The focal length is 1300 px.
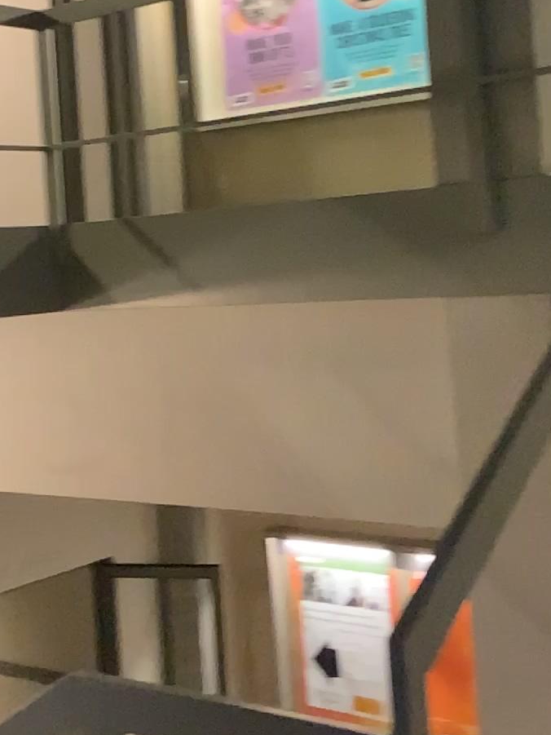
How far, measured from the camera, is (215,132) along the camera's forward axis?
456 centimetres

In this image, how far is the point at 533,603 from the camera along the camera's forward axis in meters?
4.11

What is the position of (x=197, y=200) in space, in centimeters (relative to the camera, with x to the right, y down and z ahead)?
(-28, -61, 474)

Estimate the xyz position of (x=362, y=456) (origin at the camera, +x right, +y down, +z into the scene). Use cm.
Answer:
(32, 32, 486)

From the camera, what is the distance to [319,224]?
4.55 meters

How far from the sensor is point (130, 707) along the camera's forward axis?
7.47 ft

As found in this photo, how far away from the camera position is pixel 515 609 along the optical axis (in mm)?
4119

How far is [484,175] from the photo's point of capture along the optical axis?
164 inches

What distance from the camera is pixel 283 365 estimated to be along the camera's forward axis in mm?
4868

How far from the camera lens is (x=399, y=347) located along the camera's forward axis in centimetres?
458

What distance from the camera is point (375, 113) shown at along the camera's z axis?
13.9 feet

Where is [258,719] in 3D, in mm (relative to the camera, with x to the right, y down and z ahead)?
(-28, 542, 2112)
